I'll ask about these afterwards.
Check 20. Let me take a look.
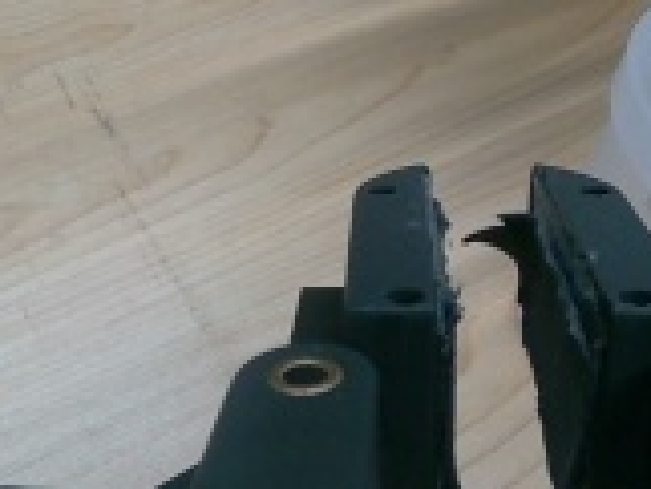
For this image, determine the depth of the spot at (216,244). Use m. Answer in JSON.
{"result_m": 0.269}
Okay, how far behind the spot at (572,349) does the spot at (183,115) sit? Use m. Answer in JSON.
{"result_m": 0.210}
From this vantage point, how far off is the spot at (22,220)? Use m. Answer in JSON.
{"result_m": 0.266}
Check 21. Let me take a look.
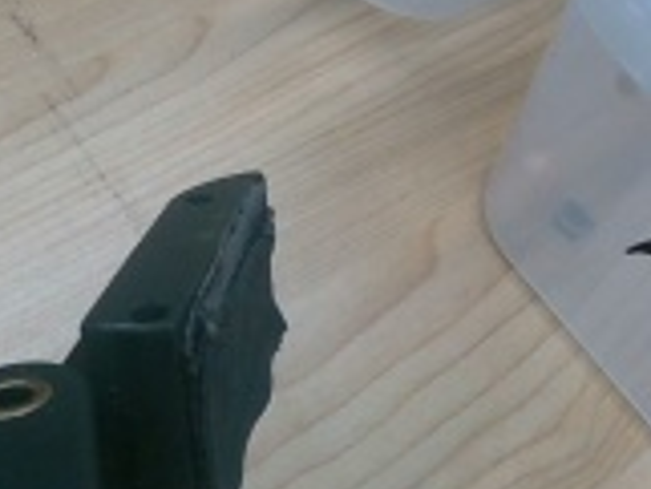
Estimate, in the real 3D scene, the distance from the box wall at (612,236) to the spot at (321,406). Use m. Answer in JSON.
{"result_m": 0.084}
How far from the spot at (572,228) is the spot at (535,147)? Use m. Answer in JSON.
{"result_m": 0.023}
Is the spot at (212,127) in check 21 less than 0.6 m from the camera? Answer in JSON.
{"result": true}
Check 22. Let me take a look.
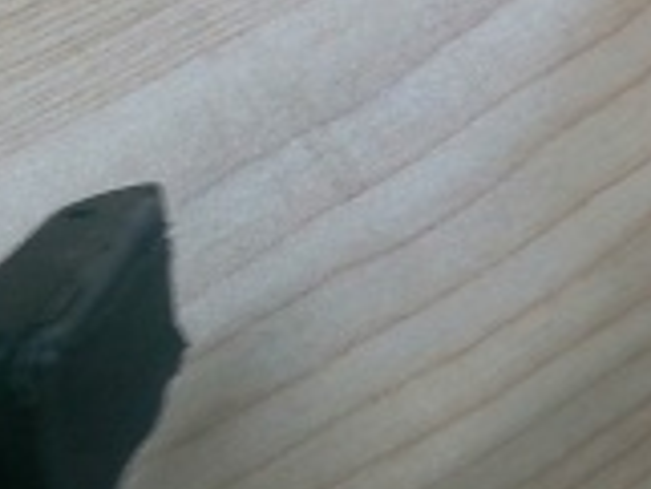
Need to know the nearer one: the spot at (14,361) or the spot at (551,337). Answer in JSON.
{"result": "spot at (14,361)"}
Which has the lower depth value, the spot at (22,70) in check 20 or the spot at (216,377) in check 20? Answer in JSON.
{"result": "spot at (216,377) in check 20"}
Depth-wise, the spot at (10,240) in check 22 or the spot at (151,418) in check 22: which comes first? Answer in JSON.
{"result": "spot at (151,418) in check 22"}
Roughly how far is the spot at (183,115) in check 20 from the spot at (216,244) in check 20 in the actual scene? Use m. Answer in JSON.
{"result_m": 0.053}
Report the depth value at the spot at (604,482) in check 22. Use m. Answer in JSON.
{"result_m": 0.109}
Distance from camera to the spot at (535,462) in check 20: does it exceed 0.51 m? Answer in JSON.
{"result": false}
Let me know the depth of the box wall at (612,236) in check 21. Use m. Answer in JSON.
{"result_m": 0.212}
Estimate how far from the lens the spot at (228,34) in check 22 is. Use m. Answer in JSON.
{"result_m": 0.132}
